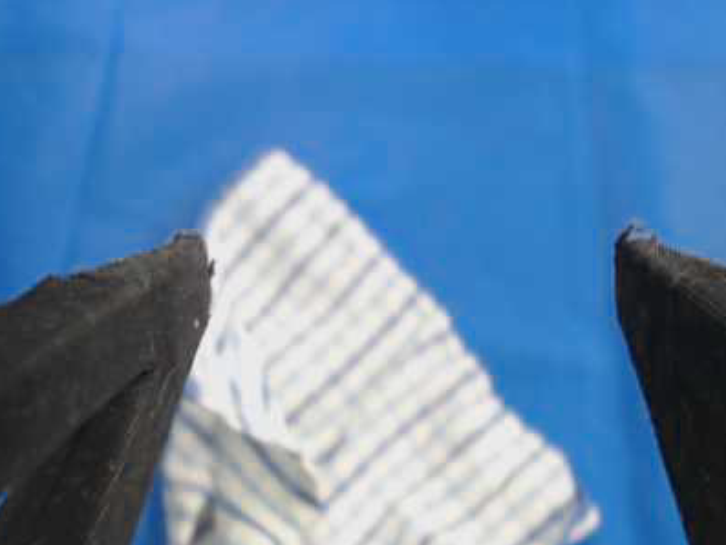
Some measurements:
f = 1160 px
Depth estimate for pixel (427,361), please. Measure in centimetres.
56.3 cm
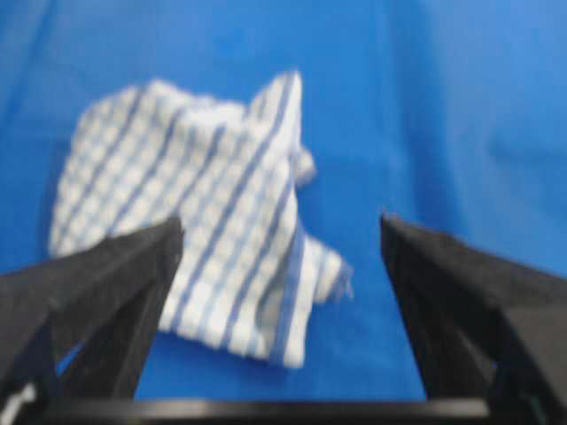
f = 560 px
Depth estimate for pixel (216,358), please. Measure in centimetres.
32.0 cm
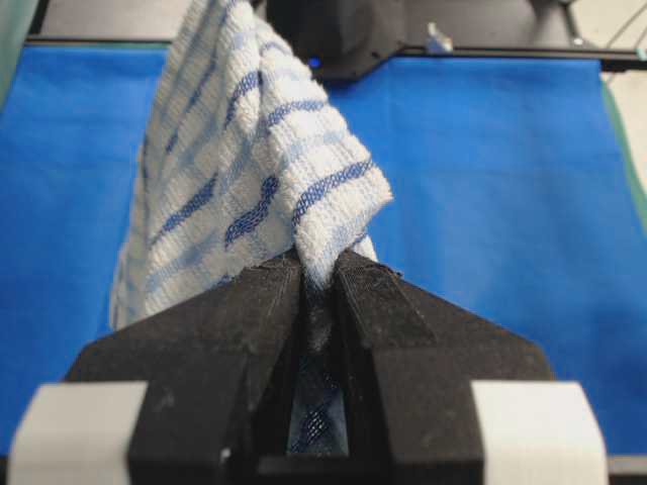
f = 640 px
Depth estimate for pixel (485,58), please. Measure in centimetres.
79.6 cm
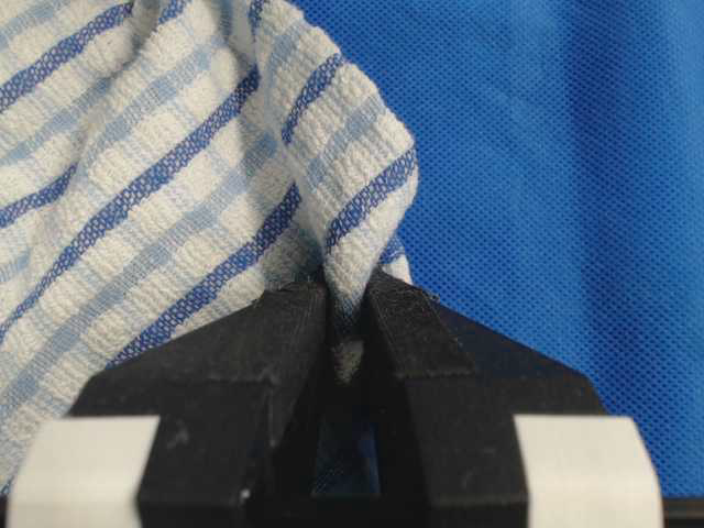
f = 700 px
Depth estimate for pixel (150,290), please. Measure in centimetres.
14.5 cm
